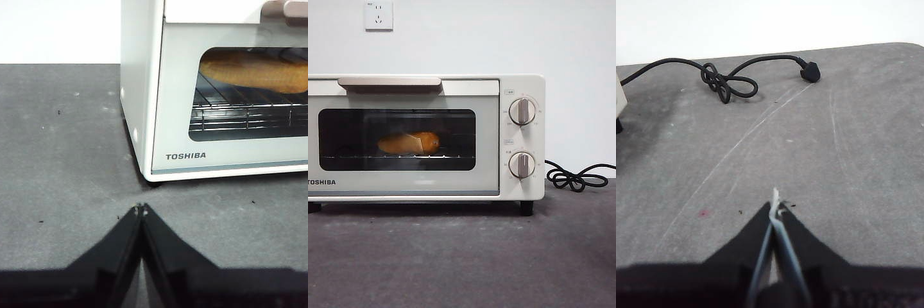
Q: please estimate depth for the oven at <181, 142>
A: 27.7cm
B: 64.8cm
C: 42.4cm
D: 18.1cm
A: A
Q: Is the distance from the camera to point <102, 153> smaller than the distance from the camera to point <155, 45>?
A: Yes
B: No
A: B
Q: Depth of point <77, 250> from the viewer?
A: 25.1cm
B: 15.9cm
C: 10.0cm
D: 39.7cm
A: A
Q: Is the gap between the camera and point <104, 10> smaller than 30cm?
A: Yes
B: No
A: B
